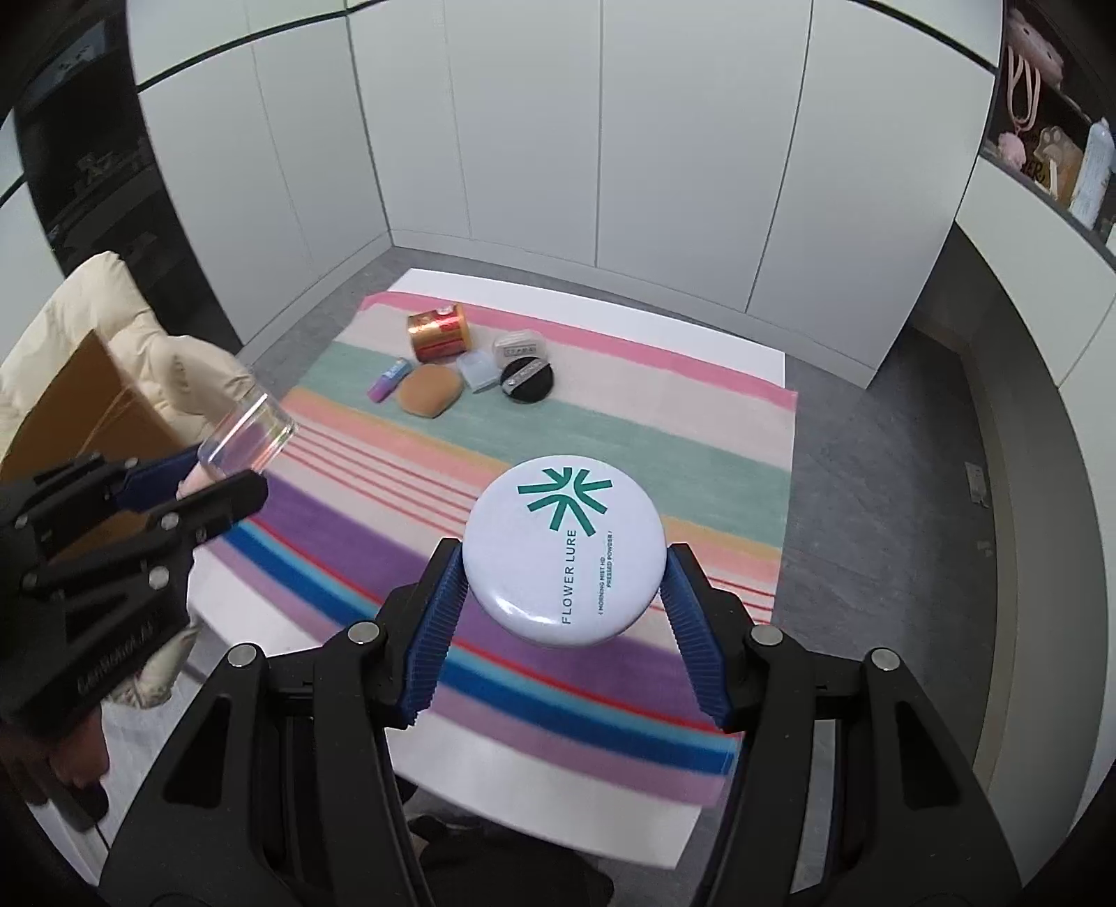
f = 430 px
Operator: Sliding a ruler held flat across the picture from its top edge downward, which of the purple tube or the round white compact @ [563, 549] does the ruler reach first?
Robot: the purple tube
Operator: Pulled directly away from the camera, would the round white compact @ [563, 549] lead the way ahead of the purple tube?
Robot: no
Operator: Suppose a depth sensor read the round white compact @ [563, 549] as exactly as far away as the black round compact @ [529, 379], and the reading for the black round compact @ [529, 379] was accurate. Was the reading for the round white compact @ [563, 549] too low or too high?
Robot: too high
